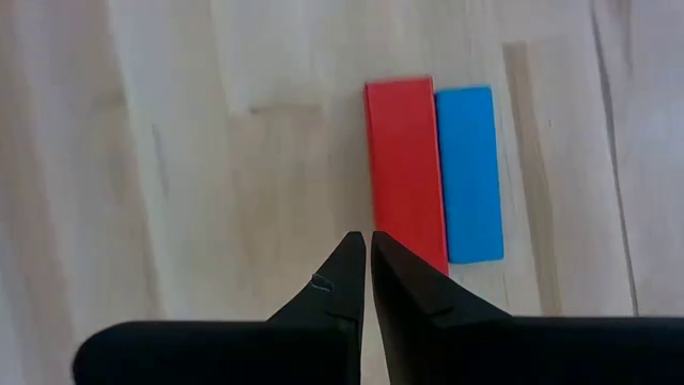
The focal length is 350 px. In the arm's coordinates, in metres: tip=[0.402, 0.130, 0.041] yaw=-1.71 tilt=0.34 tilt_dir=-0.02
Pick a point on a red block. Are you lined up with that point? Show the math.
Red block: at (404, 166)
Spot straight below the gripper: (368, 228)
Error right in the image ≈ 0.013 m
Error up in the image ≈ 0.027 m
Image right, in the arm's axes = (cos(yaw), sin(yaw)) = (cos(-1.71), sin(-1.71)) = (-0.139, -0.990)
Image up, in the arm's axes = (-sin(yaw), cos(yaw)) = (0.990, -0.139)
Move = error right × image right + error up × image up = 0.013 × (-0.139, -0.990) + 0.027 × (0.990, -0.139) = (0.025, -0.017) m
Target = tip + move = (0.402, 0.130) + (0.025, -0.017) = (0.427, 0.113) m
Distance to move = √(0.025² + (-0.017)²) = 0.030 m
Lined up (within 0.02 m)? 0.030 ≥ 0.02, so no
